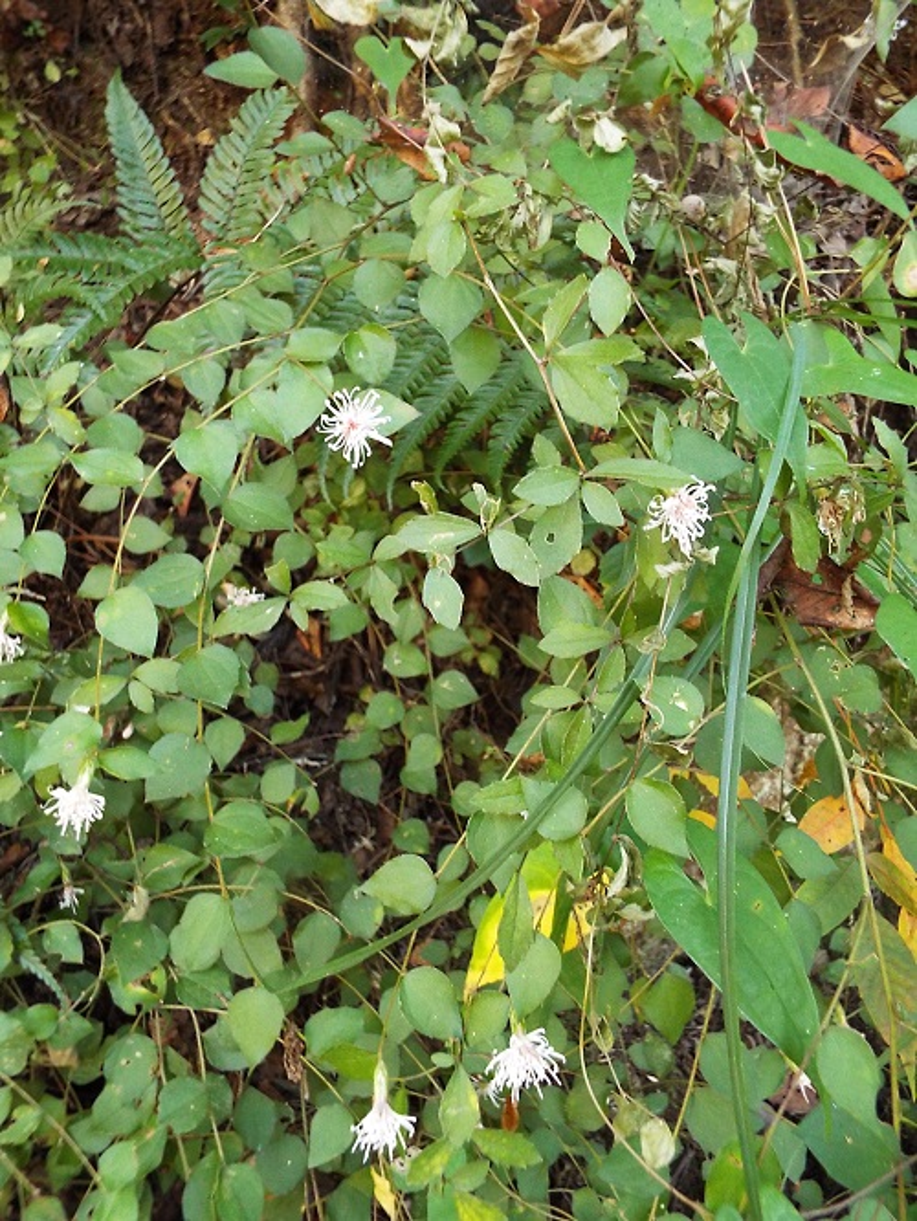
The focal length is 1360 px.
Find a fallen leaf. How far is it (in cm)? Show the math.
Location: (820, 593)
Opposite edges: (762, 567), (873, 616)
Size in the image = √((873 - 762)² + (616 - 567)²) = 121 px
Actual size ≈ 5.3 cm
Distance from the camera = focal length · actual size / size in the image = 1360 · 5.3 / 121 = 59.6 cm
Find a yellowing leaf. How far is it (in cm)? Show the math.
Location: (540, 917)
Opposite edges: (464, 1000), (558, 866)
Size in the image = √((558 - 464)² + (1000 - 866)²) = 164 px
Actual size ≈ 6.6 cm
Distance from the camera = focal length · actual size / size in the image = 1360 · 6.6 / 164 = 54.7 cm
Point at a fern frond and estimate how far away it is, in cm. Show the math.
Location: (99, 285)
Opposite edges: (30, 312), (180, 242)
Size in the image = √((180 - 30)² + (312 - 242)²) = 166 px
Actual size ≈ 9.0 cm
Distance from the camera = focal length · actual size / size in the image = 1360 · 9.0 / 166 = 73.7 cm
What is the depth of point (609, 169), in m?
0.515
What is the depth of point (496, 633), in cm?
84.4
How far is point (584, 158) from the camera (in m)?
0.520
